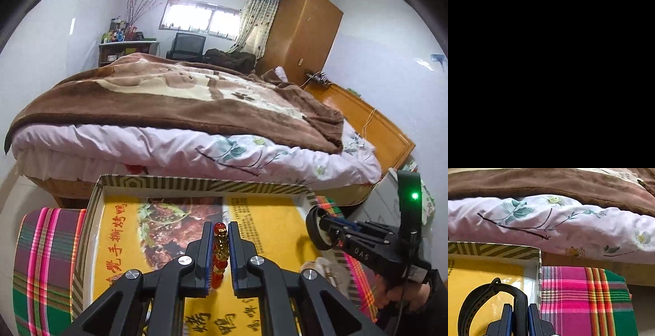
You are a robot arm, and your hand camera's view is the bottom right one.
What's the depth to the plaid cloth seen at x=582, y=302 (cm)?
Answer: 17.3 centimetres
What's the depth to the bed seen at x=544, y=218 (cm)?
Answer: 37.7 centimetres
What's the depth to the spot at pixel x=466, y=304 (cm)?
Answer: 11.0 centimetres
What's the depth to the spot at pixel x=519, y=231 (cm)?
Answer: 38.0 centimetres
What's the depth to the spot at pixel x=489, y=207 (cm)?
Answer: 37.9 centimetres
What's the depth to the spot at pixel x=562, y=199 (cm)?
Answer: 42.0 centimetres
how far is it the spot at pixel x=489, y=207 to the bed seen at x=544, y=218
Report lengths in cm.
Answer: 15.0 centimetres
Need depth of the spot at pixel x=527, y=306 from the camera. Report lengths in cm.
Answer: 11.0 centimetres
